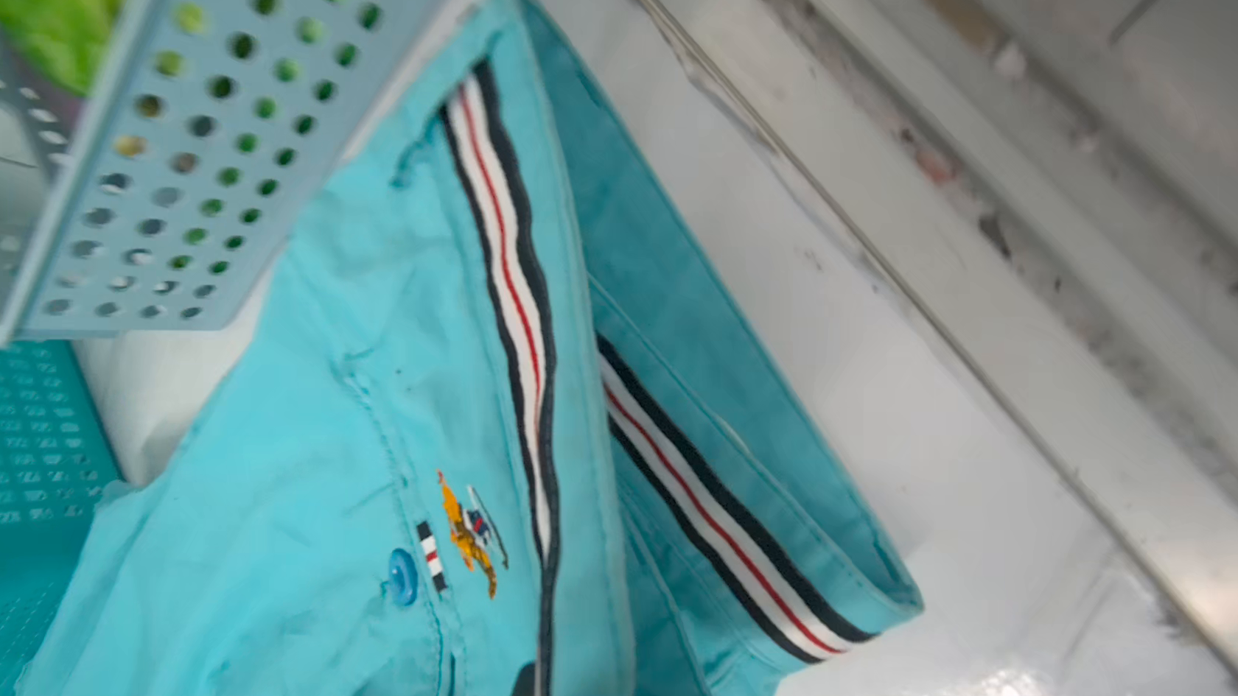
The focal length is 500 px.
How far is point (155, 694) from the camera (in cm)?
23.3
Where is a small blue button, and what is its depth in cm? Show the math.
Location: (401, 574)
Endpoints: (403, 549), (403, 607)
Size in the image = 607 - 549 = 58 px
True size ≈ 1.8 cm
Depth = focal length × true size / size in the image = 500 × 1.8 / 58 = 15.5 cm
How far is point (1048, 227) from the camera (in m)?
0.125
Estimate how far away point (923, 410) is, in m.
0.130
